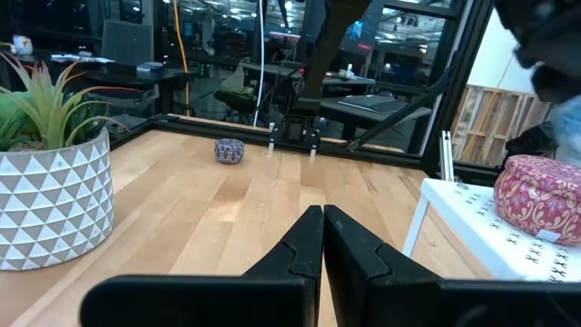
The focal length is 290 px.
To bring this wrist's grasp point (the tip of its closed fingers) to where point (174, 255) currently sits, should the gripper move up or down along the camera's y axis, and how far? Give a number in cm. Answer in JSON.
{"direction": "down", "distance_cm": 8.6}

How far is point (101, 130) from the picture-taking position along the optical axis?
0.324 meters

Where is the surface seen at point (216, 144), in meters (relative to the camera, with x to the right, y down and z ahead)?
(-0.162, -0.046, 0.621)

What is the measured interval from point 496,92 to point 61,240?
3958 mm

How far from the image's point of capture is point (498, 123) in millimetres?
3348

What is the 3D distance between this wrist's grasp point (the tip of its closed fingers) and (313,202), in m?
0.418

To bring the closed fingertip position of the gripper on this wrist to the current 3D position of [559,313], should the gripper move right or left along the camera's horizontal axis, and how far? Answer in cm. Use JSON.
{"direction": "right", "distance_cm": 2.2}

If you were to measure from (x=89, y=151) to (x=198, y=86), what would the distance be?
3311 millimetres

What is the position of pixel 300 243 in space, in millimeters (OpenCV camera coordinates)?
(2, 19, 73)

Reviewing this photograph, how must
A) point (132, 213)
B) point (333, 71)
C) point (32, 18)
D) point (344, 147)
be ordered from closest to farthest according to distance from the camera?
point (132, 213) → point (344, 147) → point (333, 71) → point (32, 18)

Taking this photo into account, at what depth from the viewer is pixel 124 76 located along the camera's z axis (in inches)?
74.88

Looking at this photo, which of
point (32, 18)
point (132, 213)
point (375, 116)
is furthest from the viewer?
point (32, 18)

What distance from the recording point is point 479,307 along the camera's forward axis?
0.035 meters

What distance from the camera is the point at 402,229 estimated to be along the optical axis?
1.586ft

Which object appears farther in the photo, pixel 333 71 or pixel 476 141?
pixel 476 141

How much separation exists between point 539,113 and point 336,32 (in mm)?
3828

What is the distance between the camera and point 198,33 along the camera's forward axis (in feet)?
10.575

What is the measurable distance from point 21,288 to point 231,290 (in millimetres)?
358

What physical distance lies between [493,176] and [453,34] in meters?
3.244

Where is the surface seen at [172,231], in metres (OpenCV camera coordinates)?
(-0.159, 0.085, 0.386)

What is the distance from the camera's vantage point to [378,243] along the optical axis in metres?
0.073

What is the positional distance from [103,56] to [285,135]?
2.920m

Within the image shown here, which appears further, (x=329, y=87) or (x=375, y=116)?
(x=329, y=87)

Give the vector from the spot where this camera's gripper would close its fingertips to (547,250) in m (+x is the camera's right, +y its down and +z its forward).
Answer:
(0.143, 0.031, 0.066)

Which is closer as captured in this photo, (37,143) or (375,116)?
(37,143)

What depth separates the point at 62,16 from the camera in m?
3.097

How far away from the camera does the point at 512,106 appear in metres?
3.270
